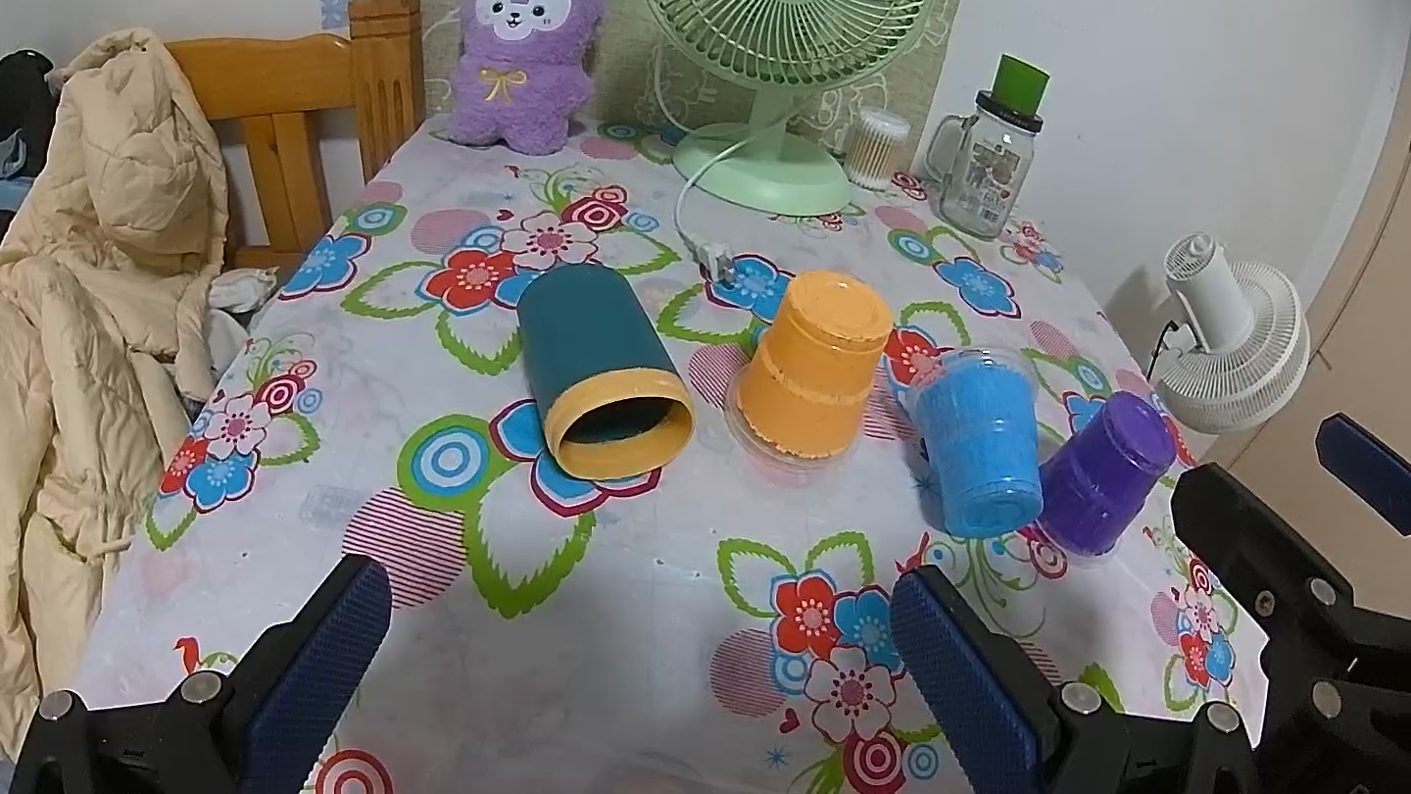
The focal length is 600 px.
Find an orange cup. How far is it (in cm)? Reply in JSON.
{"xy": [811, 366], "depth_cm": 26.1}
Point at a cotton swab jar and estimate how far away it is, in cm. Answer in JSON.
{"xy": [880, 150], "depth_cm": 54.0}
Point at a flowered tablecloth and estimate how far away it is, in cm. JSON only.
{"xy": [630, 586], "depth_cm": 24.3}
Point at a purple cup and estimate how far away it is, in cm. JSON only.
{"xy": [1105, 473], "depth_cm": 23.5}
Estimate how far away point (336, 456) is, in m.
0.270
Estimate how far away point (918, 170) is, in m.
0.626
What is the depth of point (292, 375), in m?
0.303
